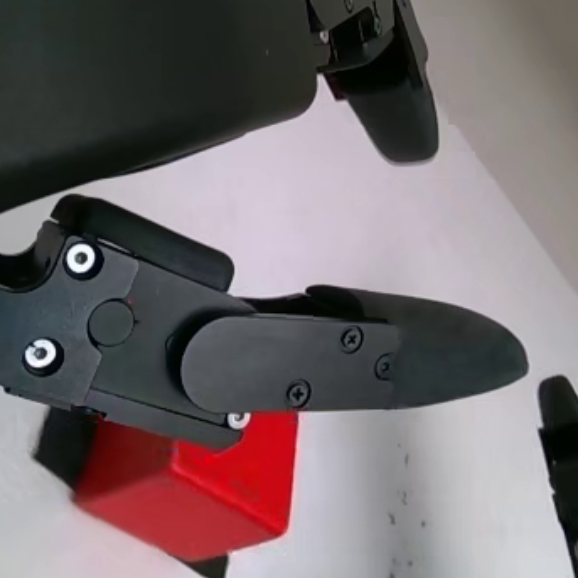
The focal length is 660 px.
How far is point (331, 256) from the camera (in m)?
0.35
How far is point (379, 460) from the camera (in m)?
0.33
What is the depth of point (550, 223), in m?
0.65
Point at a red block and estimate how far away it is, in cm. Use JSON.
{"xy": [192, 487], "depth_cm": 17.4}
